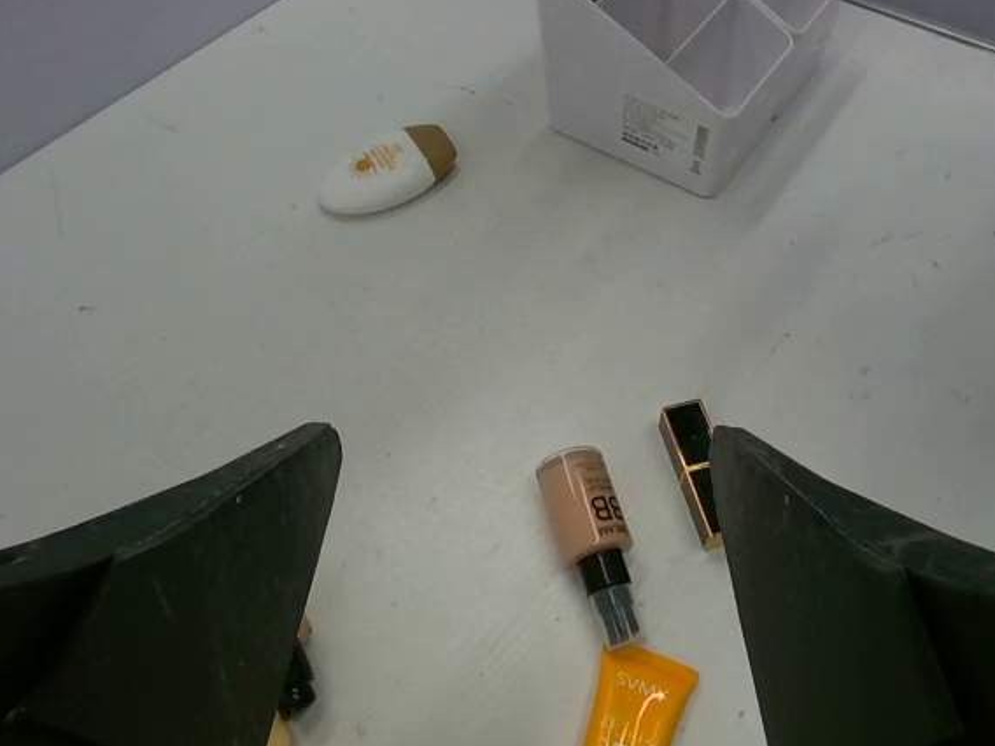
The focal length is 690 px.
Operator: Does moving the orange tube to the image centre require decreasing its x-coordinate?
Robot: yes
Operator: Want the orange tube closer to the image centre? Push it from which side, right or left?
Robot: right
